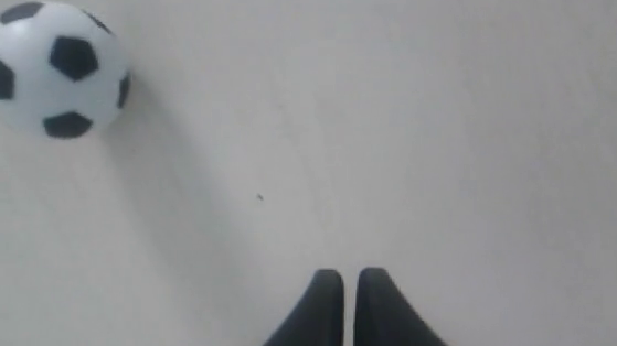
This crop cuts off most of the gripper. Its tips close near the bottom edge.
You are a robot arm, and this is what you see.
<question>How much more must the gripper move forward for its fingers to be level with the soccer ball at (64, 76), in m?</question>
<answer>About 0.027m along the axis.</answer>
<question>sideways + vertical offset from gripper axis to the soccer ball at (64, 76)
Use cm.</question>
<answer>The in-plane displacement from the gripper axis to the soccer ball at (64, 76) amounts to 6.8cm to the left and 5.2cm up.</answer>
